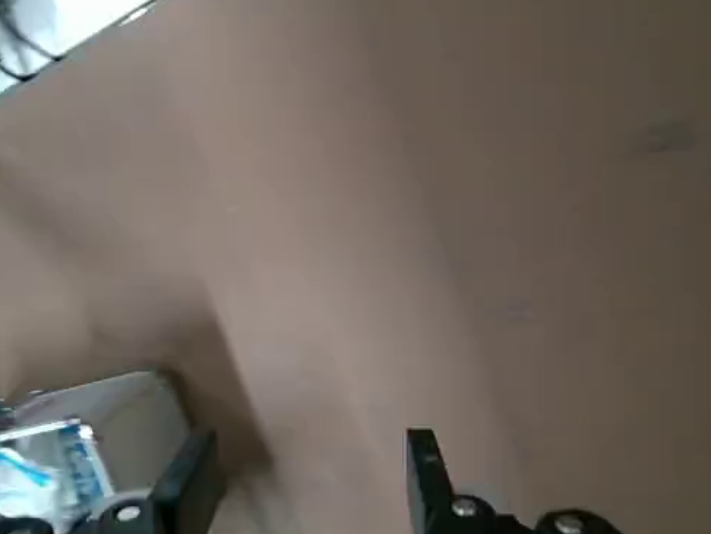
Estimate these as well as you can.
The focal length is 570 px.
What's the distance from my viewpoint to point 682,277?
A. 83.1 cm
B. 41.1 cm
B

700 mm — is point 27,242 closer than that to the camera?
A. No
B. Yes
B

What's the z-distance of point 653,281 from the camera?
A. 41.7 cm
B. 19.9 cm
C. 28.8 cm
A

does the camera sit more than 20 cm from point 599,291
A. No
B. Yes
B

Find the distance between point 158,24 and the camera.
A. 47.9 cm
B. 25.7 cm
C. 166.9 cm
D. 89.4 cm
A

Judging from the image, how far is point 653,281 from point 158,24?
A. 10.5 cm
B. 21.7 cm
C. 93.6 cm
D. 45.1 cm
D

